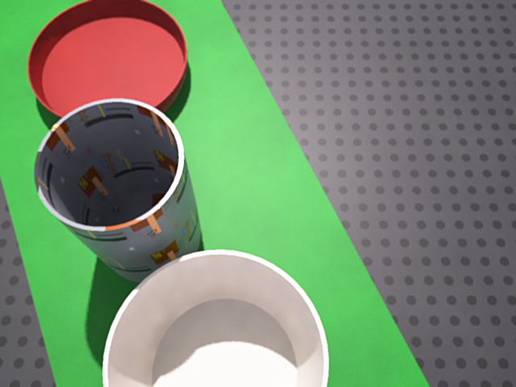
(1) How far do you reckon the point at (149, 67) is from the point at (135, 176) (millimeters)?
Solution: roughly 108 millimeters
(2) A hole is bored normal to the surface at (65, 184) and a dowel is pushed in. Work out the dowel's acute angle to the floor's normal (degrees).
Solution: roughly 89 deg
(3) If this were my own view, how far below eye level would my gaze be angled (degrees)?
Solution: roughly 66 deg
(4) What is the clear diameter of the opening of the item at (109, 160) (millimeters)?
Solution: roughly 71 millimeters
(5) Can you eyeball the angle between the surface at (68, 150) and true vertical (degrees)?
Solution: roughly 1 deg
